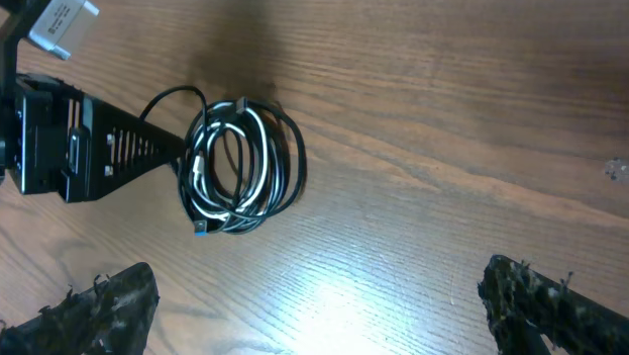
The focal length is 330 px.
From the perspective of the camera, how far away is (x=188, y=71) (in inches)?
15.07

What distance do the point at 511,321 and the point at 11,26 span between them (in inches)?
11.28

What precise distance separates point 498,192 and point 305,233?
16.5cm

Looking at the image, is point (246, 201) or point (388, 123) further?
point (246, 201)

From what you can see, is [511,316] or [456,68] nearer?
[511,316]

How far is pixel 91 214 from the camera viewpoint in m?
0.433

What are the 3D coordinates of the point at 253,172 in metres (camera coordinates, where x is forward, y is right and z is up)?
(0.324, -0.060, 0.005)

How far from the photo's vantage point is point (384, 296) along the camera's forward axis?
0.906ft

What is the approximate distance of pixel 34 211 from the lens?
19.10 inches

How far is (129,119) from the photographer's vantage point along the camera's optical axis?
0.707ft

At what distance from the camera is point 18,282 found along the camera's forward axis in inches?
19.22

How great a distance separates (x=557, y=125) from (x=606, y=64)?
5.1cm

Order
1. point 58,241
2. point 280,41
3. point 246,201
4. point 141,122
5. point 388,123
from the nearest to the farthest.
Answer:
1. point 141,122
2. point 388,123
3. point 246,201
4. point 280,41
5. point 58,241

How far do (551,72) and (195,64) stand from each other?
348 mm

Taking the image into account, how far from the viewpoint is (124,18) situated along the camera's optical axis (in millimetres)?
437

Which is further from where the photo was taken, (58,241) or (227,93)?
(58,241)

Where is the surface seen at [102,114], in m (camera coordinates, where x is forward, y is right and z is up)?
(0.199, -0.131, 0.039)

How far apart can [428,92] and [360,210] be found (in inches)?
4.54

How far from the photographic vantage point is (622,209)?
0.220m

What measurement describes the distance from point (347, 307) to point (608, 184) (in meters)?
0.213

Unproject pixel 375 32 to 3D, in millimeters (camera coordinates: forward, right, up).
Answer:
(297, 55, 131)

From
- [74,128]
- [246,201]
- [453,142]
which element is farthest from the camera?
[246,201]

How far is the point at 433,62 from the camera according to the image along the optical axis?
0.275 metres
